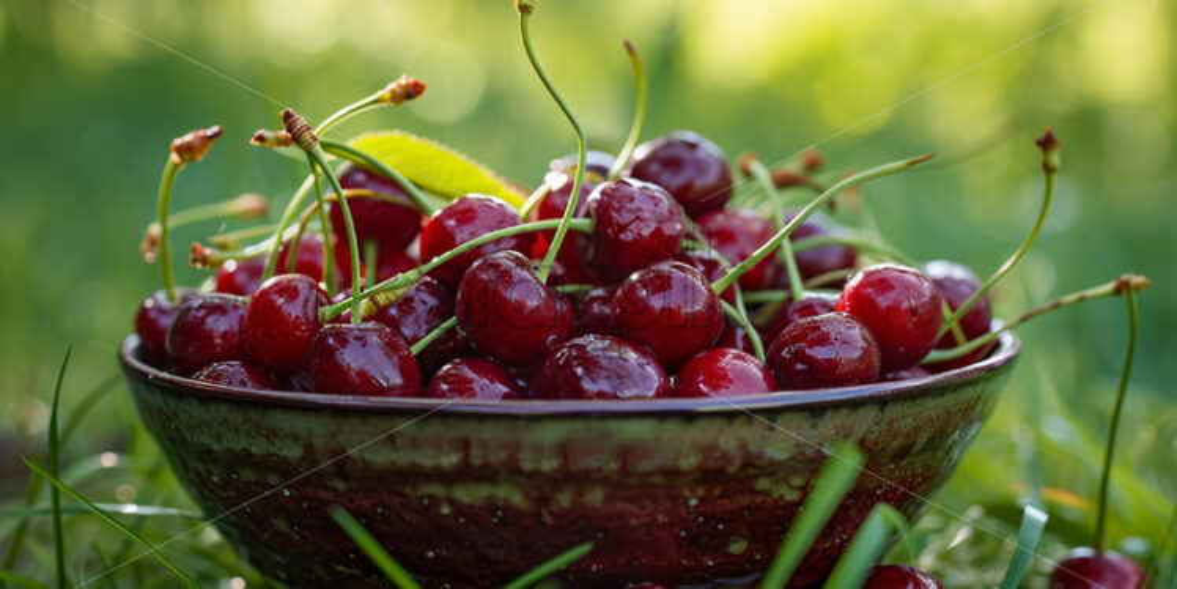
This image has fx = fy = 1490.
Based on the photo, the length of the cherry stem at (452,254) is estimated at 5.5 cm.
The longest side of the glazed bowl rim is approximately 14.8 cm.
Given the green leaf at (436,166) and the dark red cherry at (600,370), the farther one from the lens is the green leaf.
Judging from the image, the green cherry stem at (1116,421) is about 5.8 cm long.
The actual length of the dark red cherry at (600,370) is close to 2.3 cm.
